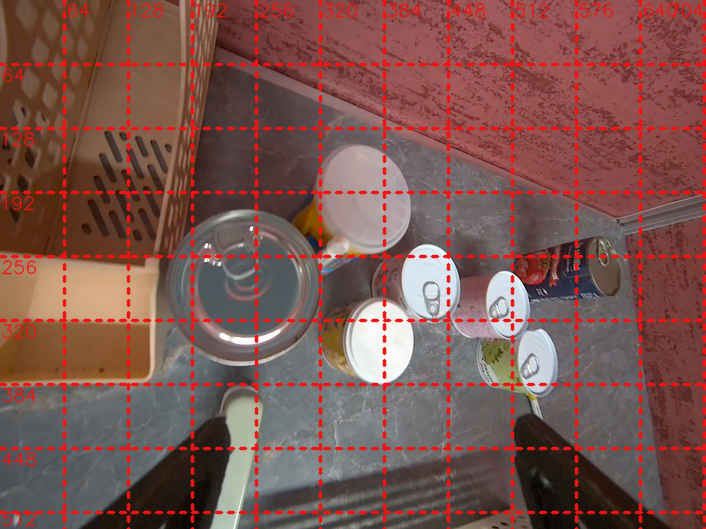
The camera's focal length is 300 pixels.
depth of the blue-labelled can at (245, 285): 7.2 inches
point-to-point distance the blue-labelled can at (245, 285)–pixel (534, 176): 21.8 inches
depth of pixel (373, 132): 14.9 inches
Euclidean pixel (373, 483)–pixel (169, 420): 7.8 inches
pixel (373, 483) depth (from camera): 11.9 inches
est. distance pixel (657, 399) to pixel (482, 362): 21.0 inches
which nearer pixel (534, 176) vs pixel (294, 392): pixel (294, 392)
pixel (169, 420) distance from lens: 9.6 inches
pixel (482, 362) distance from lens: 14.8 inches
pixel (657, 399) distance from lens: 22.9 inches
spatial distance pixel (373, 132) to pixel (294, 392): 11.8 inches
